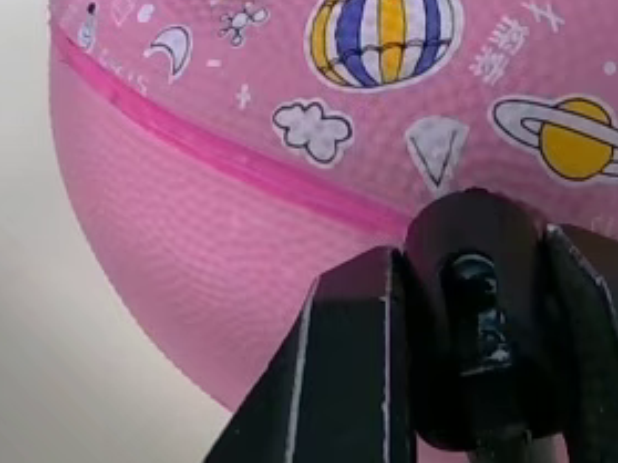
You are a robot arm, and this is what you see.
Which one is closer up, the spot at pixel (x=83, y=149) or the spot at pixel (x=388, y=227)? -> spot at pixel (x=388, y=227)
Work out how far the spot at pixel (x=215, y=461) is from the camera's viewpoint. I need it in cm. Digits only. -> 6.7
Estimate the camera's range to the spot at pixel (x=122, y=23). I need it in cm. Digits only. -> 13.9
